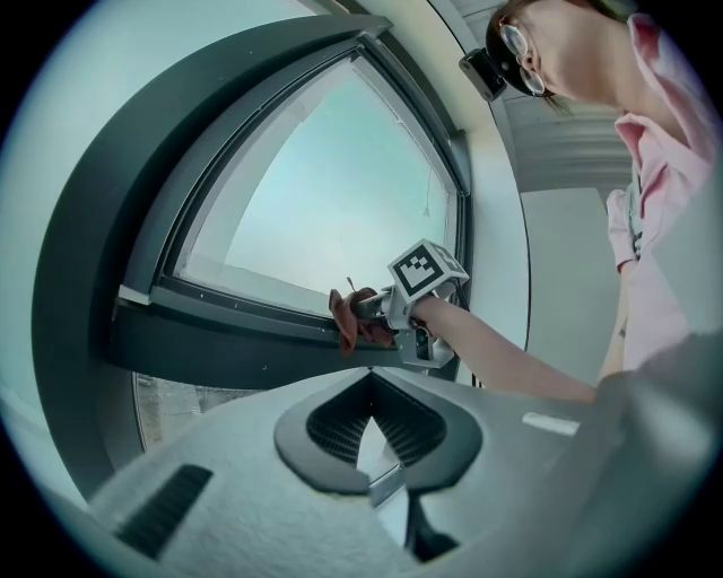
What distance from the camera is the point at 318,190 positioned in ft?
0.968

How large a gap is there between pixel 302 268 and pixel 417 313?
200 millimetres

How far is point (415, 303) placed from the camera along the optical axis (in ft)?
0.742

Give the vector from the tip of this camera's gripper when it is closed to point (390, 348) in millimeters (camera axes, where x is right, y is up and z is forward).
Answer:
(45, -79, 239)

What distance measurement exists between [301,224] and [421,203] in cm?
48.4

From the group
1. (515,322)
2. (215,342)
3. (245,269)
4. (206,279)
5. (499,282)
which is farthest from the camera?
(499,282)

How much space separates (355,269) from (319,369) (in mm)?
213

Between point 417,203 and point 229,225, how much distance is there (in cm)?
55.8

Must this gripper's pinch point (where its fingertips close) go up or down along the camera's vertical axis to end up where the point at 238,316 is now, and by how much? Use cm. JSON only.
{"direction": "up", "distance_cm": 2.1}

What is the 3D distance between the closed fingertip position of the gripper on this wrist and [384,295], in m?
0.145

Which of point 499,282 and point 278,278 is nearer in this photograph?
point 278,278

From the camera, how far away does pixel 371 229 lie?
397mm

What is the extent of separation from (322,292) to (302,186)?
198 mm

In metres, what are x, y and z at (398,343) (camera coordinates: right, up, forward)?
(0.047, -0.083, 0.236)

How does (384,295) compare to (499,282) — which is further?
(499,282)

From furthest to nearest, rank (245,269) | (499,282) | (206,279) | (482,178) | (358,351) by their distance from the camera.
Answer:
(482,178), (499,282), (358,351), (245,269), (206,279)

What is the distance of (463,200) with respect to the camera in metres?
0.755

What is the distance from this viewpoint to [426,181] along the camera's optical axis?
61.7 cm

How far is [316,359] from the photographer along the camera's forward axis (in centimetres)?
23.0

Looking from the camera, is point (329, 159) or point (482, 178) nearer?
point (329, 159)

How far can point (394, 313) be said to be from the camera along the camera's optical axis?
8.59 inches

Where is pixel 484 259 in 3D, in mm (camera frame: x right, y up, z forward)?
(548, 124, 694)

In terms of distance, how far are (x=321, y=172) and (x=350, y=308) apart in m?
0.271

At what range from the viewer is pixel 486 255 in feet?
2.262

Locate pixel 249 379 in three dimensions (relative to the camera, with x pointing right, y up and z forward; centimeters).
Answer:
(-13.6, -11.1, 16.3)

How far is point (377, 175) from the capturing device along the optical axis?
411 millimetres

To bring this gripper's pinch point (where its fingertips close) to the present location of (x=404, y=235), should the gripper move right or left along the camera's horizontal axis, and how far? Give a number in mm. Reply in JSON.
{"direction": "right", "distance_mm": 112}
